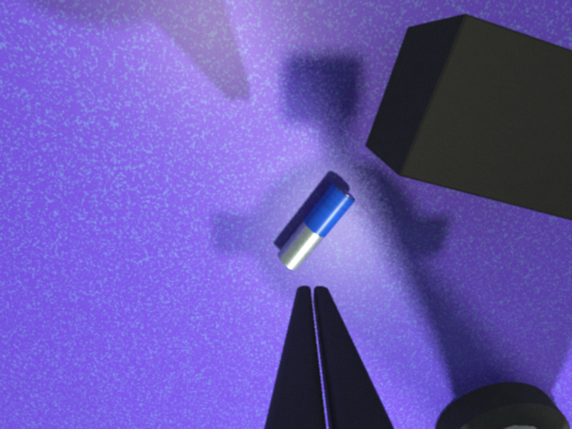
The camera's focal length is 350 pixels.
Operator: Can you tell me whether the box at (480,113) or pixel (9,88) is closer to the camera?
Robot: the box at (480,113)
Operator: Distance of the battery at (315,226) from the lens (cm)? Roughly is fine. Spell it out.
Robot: eighteen centimetres
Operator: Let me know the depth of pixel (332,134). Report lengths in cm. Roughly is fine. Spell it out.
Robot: eighteen centimetres
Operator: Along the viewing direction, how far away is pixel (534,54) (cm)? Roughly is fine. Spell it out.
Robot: twelve centimetres
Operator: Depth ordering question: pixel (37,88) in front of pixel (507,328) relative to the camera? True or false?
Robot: true
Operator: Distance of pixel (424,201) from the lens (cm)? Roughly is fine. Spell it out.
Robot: nineteen centimetres
